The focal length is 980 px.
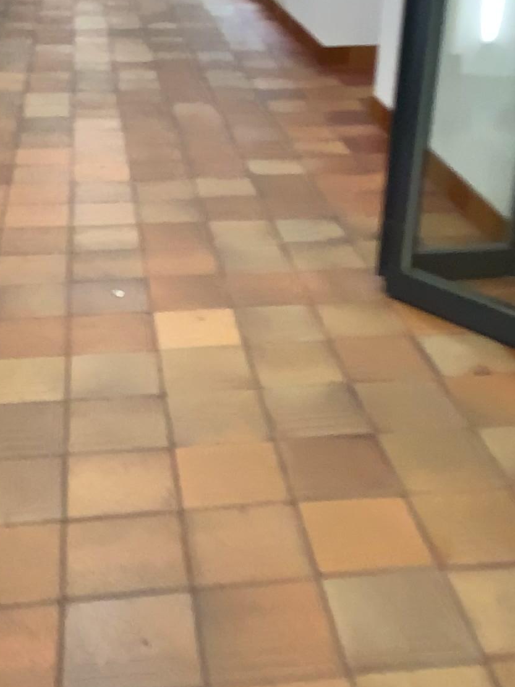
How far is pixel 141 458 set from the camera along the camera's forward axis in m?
2.31

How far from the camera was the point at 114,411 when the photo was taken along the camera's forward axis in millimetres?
2479

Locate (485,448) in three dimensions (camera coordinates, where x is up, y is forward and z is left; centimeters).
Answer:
(-25, 236, -55)

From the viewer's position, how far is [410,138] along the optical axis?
2894 mm

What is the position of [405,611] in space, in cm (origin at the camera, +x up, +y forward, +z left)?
(-51, 187, -28)

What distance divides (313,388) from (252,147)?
214cm

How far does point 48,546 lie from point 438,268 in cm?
166

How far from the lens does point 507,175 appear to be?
3.54 meters

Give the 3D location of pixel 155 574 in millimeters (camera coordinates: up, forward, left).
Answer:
(-465, 1956, 206)

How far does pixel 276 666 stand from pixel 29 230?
2249 mm

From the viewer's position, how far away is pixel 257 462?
2.30 m

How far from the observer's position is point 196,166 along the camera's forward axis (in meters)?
4.24

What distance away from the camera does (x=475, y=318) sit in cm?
289

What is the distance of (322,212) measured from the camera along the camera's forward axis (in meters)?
3.80

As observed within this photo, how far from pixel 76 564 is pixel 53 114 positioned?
132 inches

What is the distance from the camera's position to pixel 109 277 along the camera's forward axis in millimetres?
3211
